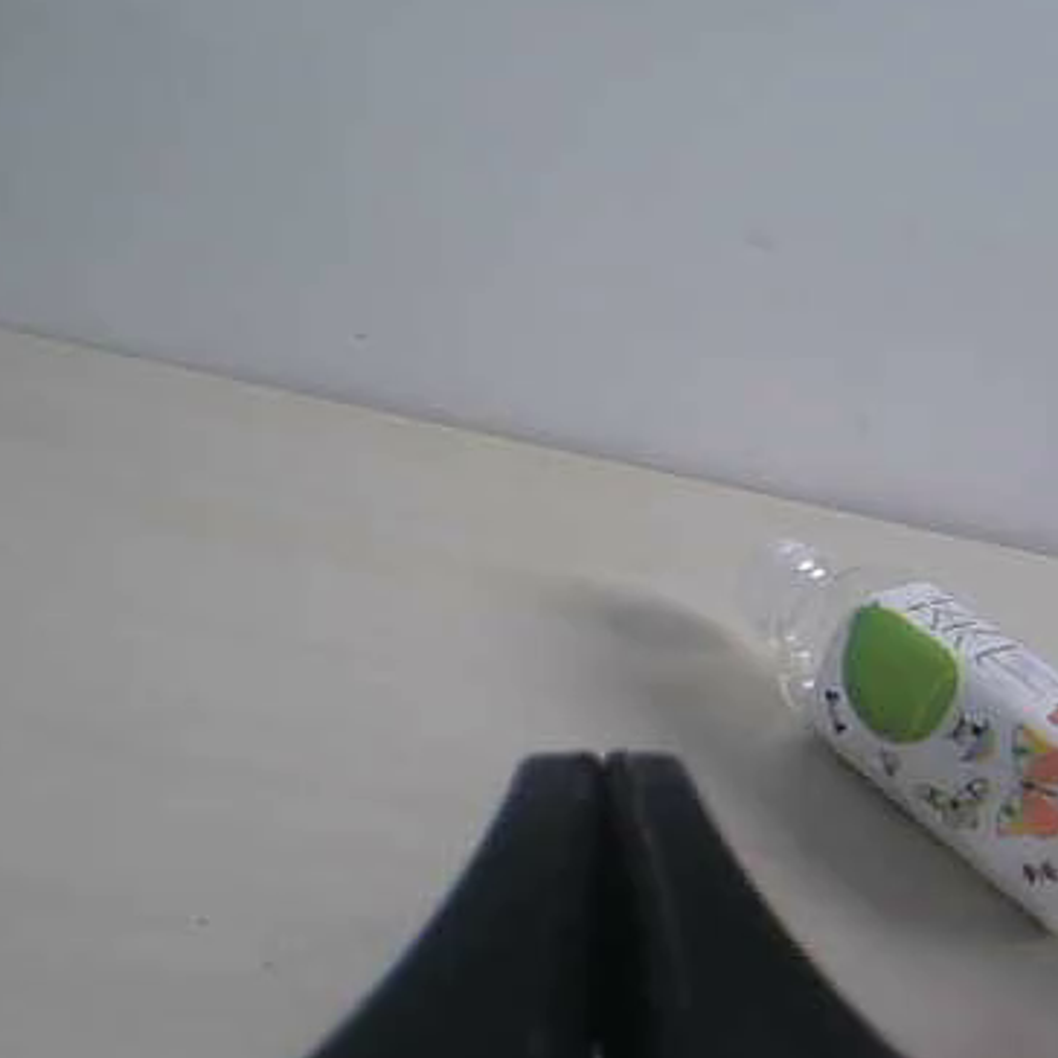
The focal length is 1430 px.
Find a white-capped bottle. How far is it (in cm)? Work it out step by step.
Pixel: (1021, 774)
Edges: (885, 791), (1009, 638)
Apparent size = √((1009 − 885)² + (791 − 638)²) = 197 px
Physical size ≈ 6.7 cm
Distance = focal length × physical size ÷ apparent size = 1430 × 6.7 ÷ 197 = 48.6 cm
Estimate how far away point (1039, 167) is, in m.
0.68
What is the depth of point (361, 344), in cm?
70.9
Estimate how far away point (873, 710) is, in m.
0.49
